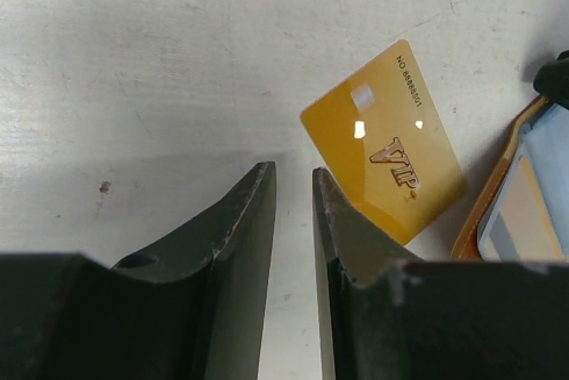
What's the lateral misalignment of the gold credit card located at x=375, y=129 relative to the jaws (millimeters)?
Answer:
right by 32
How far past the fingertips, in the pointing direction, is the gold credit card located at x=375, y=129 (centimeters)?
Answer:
3.5
